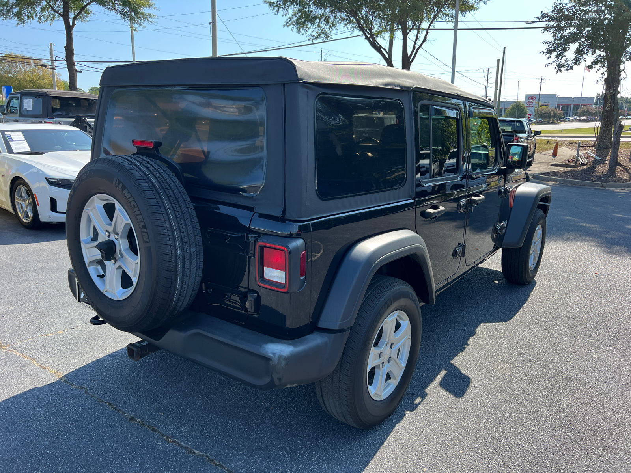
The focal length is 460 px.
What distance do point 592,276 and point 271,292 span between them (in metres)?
4.62

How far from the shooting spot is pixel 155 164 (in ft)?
7.41

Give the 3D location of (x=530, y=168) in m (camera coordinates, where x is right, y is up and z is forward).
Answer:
(7.72, 2.43, 16.42)

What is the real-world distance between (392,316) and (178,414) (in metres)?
1.37

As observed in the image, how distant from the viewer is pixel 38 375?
3012mm

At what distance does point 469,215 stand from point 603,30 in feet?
45.7

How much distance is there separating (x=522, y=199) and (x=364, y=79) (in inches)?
106

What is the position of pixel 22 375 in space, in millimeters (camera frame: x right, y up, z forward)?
(-1926, -914, 3008)

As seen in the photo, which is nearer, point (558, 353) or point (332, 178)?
point (332, 178)

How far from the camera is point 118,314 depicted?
226 centimetres

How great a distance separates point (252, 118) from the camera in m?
2.17

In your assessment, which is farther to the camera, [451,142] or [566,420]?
[451,142]

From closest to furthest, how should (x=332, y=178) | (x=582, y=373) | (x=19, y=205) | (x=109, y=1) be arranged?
1. (x=332, y=178)
2. (x=582, y=373)
3. (x=19, y=205)
4. (x=109, y=1)

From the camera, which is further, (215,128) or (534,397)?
(534,397)

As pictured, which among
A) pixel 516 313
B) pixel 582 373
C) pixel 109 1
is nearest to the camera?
pixel 582 373

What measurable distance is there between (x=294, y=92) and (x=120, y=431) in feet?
6.62

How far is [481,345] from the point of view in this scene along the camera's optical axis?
11.9 ft

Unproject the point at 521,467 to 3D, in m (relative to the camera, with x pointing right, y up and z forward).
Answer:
(1.04, -1.17, 2.31)

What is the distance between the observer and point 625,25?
1339 centimetres

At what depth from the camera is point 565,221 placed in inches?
319

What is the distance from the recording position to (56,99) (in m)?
14.0

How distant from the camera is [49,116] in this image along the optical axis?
13.9 metres

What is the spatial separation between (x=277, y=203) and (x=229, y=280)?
0.48 metres
